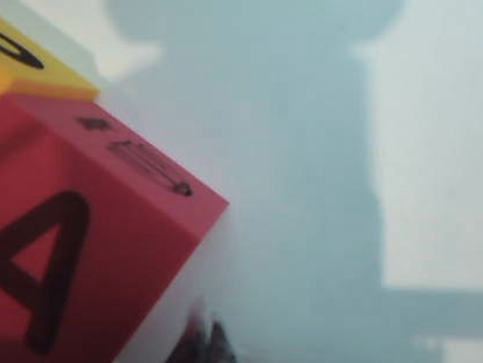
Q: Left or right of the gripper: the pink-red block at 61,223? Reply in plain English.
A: Aligning the TCP with the pink-red block at 61,223 requires a shift to the left.
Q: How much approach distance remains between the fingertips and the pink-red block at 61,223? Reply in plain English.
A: For the fingertips to be even with the pink-red block at 61,223, the arm must advance 0.7 in.
